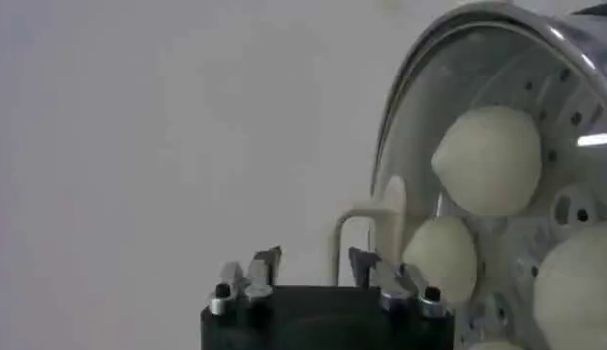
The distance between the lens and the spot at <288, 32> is 49.5 centimeters.
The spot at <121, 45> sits 49.4 centimeters from the camera.
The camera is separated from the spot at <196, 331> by 52.1 centimeters.
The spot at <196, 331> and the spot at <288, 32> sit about 50.2 centimeters from each other.
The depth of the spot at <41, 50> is 49.3 centimeters.
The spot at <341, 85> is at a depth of 49.9 centimeters.
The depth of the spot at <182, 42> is 49.4 centimeters.
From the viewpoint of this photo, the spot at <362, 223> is 51.5 centimeters away.
